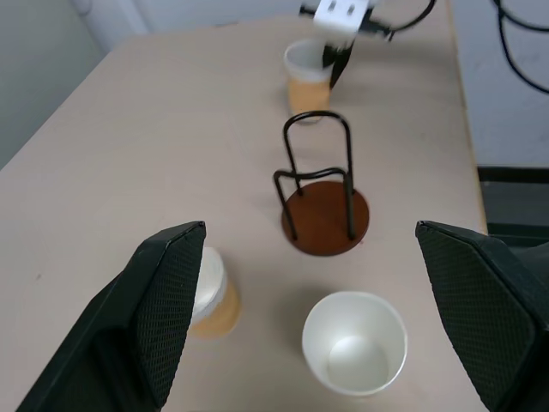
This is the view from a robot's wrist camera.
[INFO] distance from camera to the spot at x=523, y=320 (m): 0.059
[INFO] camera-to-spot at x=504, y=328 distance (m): 0.064
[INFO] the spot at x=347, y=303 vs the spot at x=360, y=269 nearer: spot at x=347, y=303
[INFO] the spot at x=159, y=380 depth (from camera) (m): 0.068
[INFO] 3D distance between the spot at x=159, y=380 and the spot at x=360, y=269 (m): 0.313
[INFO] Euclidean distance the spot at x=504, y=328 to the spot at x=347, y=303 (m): 0.211
